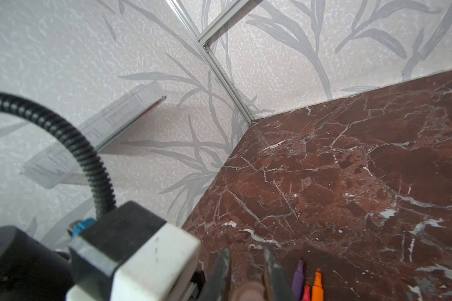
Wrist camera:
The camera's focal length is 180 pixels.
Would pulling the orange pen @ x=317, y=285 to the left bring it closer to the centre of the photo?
yes
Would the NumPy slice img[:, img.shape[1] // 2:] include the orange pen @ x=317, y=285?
yes
